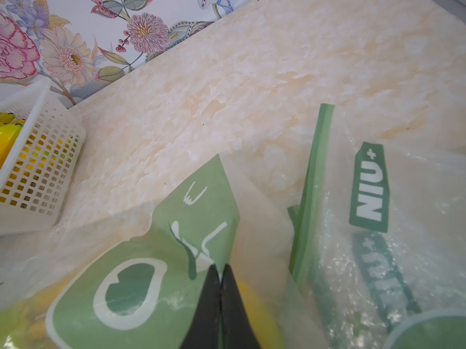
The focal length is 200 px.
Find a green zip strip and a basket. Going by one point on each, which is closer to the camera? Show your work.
Green zip strip: at (312, 195), depth ~ 18.2 cm
Basket: at (21, 206), depth ~ 28.3 cm
Compare the depths: 18.2 < 28.3
Closer: green zip strip
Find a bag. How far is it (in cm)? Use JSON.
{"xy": [399, 261], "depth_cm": 14.9}
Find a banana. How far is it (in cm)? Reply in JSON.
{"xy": [3, 142], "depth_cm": 28.3}
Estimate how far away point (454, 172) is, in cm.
15.7
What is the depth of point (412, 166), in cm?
17.0
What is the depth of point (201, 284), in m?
0.148
